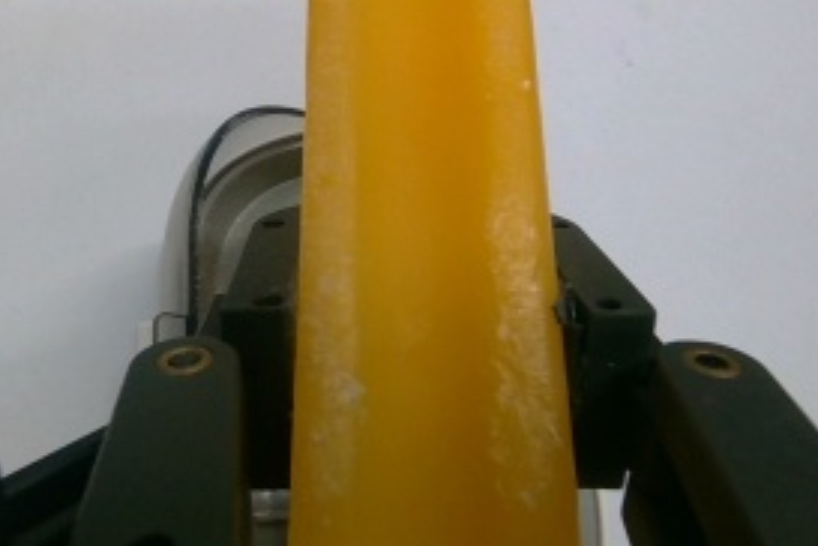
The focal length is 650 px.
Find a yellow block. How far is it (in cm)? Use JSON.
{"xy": [435, 529], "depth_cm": 7.1}
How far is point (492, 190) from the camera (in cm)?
8.3
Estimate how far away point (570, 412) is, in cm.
8.3
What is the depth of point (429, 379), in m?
0.08
